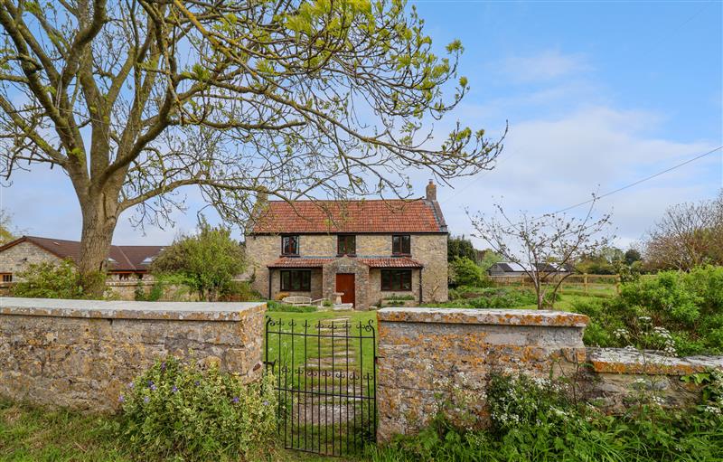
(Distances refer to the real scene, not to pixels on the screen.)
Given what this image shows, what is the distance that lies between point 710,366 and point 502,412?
188cm

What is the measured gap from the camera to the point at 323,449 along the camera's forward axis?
3.92 metres

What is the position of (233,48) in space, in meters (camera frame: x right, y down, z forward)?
(-1.38, -1.96, 3.76)

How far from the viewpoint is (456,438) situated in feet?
10.9

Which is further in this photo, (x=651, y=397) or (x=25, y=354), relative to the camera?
(x=25, y=354)

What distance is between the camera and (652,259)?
2272 cm

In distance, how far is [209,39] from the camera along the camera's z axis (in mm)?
3096

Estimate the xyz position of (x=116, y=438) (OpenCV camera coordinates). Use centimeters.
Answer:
(-261, 221, 371)

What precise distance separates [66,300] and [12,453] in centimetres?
205

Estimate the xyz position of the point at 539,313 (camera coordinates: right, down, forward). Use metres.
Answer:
(1.86, 0.86, 3.66)

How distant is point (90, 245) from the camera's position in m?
7.04

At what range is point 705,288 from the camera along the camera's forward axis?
3916mm

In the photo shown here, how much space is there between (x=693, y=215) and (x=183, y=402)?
92.6ft

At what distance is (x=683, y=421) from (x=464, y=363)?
1891 millimetres

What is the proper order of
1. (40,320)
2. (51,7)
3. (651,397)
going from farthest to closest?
(51,7)
(40,320)
(651,397)

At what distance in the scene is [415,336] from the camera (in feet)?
12.1

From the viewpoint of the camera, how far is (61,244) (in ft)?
102

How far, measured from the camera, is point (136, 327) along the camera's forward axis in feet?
13.6

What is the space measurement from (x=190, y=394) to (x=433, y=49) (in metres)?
4.38

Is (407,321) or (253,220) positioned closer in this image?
(407,321)

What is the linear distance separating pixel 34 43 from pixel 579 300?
9237 mm

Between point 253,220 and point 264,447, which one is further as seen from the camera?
point 253,220

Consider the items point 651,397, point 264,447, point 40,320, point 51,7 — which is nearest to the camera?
point 651,397
